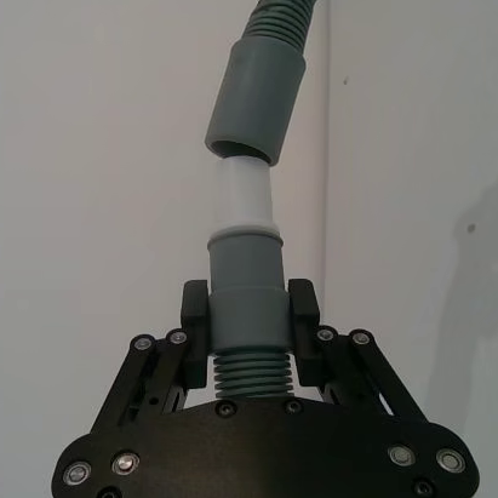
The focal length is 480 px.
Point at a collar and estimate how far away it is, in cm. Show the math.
Position in the image: (257, 99)
Edges: (229, 59), (301, 80)
Size in pixels = sqrt((301 - 229)^2 + (80 - 59)^2) = 75 px
Real size: about 2.7 cm
Distance = focal length * real size / size in pixels = 480 * 2.7 / 75 = 17.3 cm
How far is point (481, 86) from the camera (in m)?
0.37
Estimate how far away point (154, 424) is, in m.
0.11
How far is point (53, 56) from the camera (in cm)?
49.4
